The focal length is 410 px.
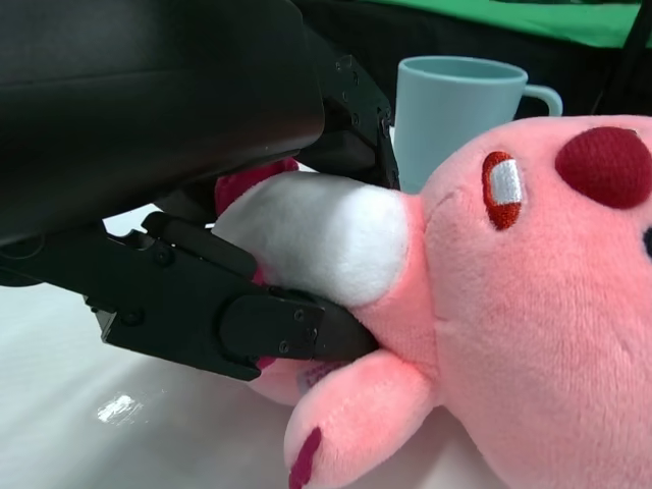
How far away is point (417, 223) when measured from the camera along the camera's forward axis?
113 millimetres

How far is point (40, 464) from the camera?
0.140m

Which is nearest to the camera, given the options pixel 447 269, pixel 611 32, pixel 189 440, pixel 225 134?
pixel 225 134

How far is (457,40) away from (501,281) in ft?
2.723

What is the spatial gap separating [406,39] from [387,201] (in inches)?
33.91

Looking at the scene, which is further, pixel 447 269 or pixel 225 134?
pixel 447 269

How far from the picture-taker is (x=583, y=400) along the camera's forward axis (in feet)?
0.256

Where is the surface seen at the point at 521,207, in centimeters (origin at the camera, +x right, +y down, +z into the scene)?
(4.3, -0.9, 9.2)

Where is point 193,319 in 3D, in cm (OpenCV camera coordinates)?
(-3.0, 1.6, 8.8)

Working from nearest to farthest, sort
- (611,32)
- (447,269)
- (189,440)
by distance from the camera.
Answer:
1. (447,269)
2. (189,440)
3. (611,32)

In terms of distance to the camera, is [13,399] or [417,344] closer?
[417,344]

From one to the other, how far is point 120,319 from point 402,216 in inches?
2.92

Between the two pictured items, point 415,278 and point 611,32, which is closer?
point 415,278

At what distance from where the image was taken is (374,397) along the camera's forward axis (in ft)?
0.338

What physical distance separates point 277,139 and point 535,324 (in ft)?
0.217

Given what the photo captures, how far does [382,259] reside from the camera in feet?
0.356

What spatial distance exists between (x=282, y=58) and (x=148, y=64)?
2.9 centimetres

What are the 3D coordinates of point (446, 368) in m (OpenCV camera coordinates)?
(0.030, 0.032, 0.104)

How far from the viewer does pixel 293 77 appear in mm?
84

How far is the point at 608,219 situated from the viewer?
3.30 inches

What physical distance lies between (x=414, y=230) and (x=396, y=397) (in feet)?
0.147

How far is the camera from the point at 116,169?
6.1 cm

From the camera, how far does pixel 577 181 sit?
8.9cm
